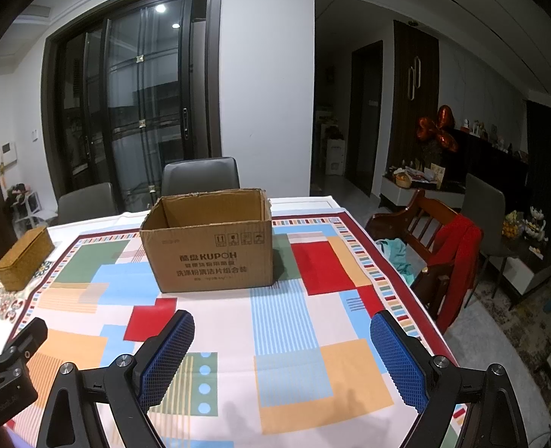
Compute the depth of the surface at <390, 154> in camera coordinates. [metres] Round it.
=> Approximately 2.31 metres.
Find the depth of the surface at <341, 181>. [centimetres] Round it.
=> The camera is 340 centimetres from the surface at <341, 181>.
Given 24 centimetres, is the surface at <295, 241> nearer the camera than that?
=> No
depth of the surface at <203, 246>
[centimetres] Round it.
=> Looks like 38 centimetres.
